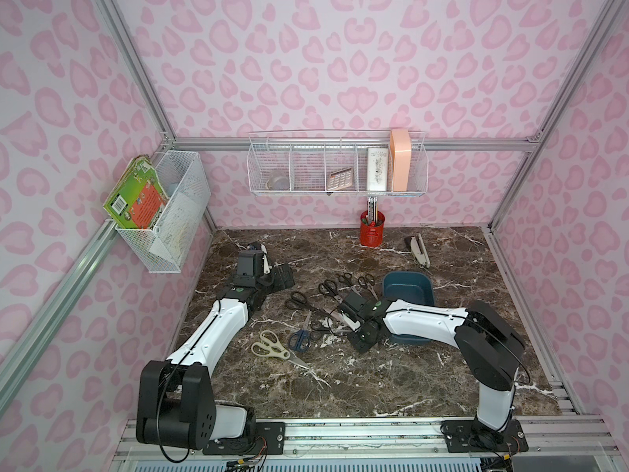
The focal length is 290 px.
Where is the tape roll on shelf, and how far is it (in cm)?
(278, 182), 94.4 cm
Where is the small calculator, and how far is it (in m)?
(343, 179), 0.952 m
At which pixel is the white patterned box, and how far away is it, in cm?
(377, 158), 94.0 cm
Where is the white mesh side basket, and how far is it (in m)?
(166, 247), 0.742 m
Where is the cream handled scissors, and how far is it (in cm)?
(270, 347), 90.2 cm
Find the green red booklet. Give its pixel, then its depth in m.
(137, 200), 0.733 m
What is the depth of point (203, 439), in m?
0.44
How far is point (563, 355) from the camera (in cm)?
90.7
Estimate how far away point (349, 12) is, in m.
0.73
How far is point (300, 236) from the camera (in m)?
1.21
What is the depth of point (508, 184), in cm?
111.3
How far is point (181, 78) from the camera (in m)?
0.84
